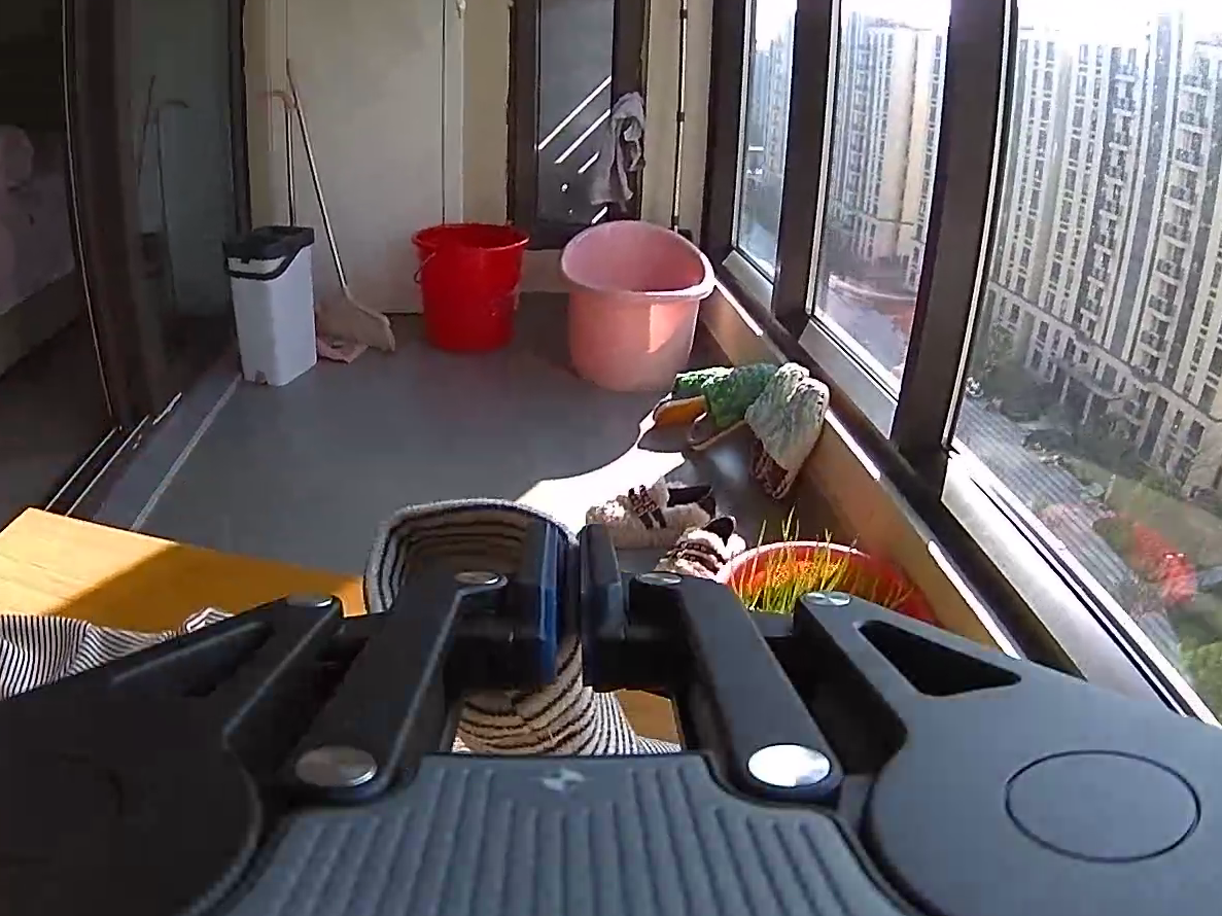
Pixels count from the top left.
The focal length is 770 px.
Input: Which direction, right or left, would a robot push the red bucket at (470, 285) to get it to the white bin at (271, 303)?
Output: Left
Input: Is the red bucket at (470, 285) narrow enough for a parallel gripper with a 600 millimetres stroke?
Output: Yes
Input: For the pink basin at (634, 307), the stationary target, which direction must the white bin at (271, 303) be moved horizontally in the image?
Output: Right
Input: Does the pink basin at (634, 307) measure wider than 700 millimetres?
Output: No
